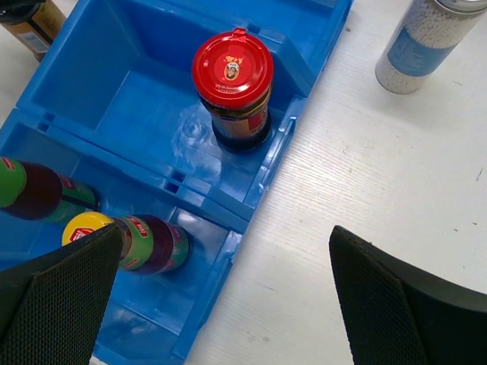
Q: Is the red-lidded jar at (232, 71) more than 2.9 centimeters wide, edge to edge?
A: Yep
